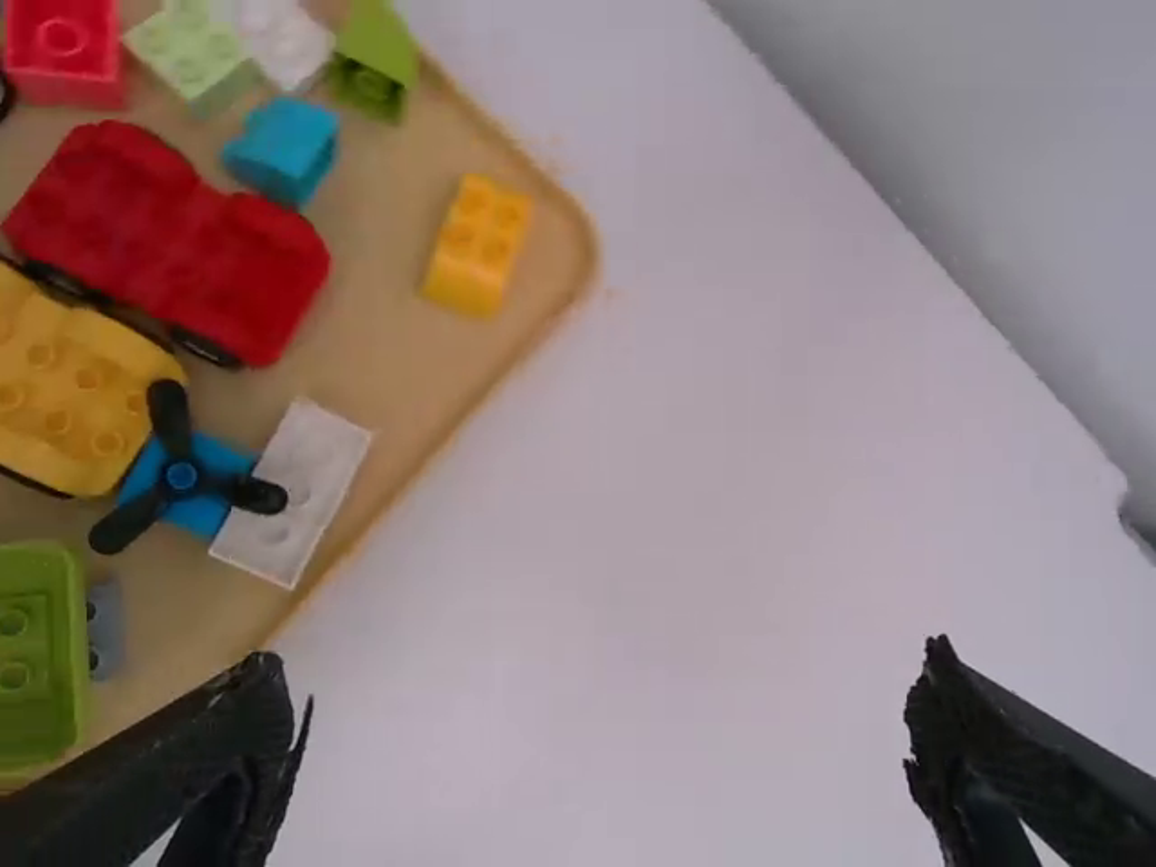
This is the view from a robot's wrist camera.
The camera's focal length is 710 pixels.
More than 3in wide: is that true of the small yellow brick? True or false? false
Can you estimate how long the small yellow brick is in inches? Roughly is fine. 2in
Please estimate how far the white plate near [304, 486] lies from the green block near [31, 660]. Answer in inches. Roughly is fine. 4in
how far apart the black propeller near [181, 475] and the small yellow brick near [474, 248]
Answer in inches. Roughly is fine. 5in
